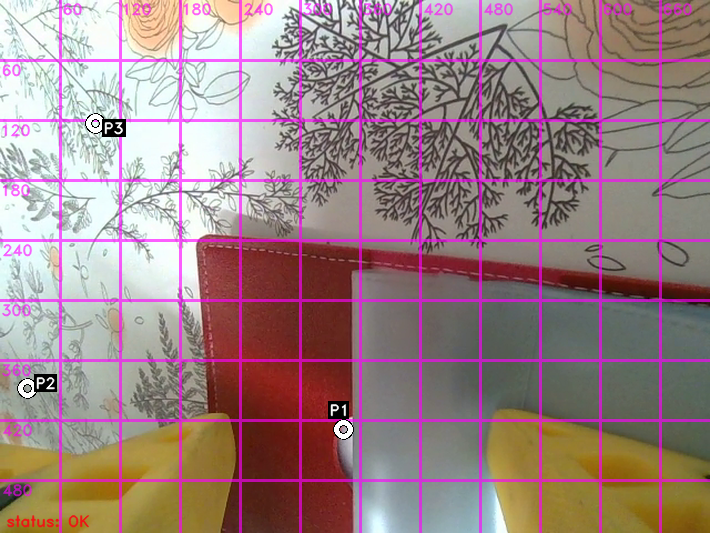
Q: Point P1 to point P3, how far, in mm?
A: Roughly 153 mm
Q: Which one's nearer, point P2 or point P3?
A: Point P3
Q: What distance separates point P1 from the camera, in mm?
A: Roughly 115 mm
